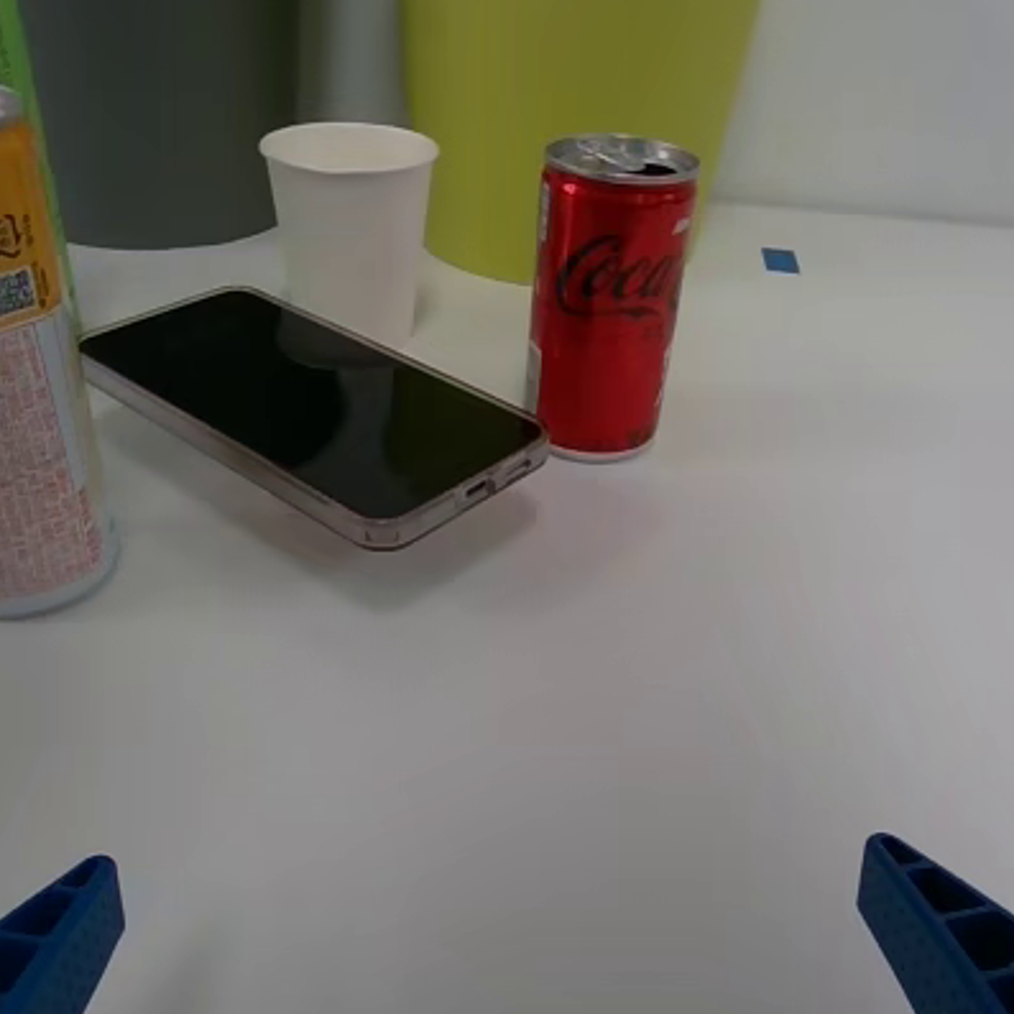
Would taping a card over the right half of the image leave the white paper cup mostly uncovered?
yes
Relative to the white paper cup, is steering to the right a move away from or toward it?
away from
